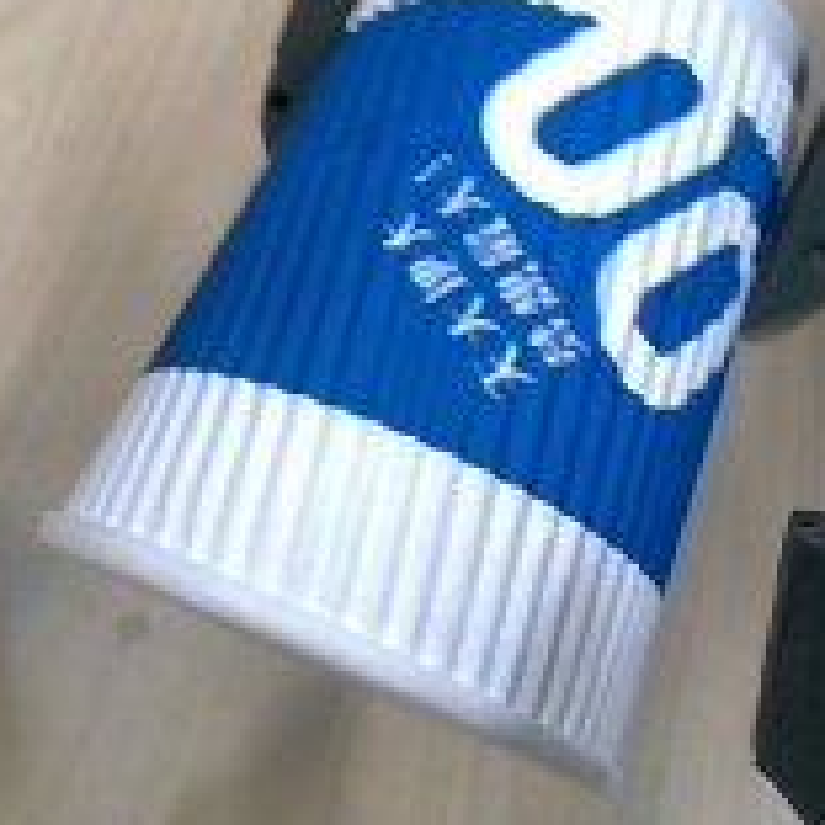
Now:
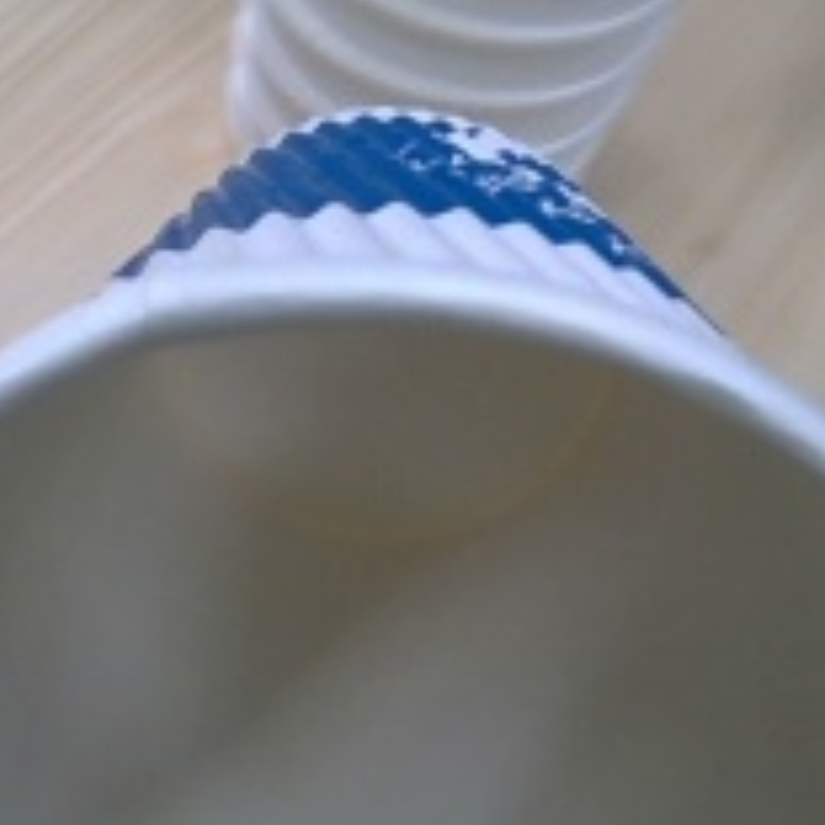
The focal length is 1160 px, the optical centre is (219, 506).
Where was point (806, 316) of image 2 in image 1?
[246, 690]
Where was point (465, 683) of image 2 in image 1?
out of view
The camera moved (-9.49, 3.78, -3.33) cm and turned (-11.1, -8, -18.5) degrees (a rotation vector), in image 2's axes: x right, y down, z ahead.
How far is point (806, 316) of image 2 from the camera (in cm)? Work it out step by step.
Match in image 1: (246, 690)
Lens distortion: small
Corrected for the turn = (246, 690) rotated by (11.1, 8, 18.5) degrees = (382, 493)
Parallax in x = 382 − 806 = -424 px
Pixels from centre = 382 − 219 = 163 px
Depth = (focal length × move right − pixels from centre × move ahead) / parallax = (1160 × (-9.49) − 163 × (-3.33)) / (-424) = (-11008.4 − (-542.79)) / (-424) = -10465.61 / (-424) = 24.7 cm
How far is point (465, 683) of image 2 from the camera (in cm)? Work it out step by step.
Match in image 1: out of view, so can't triangulate
Estimated depth ≈ 11.0 cm
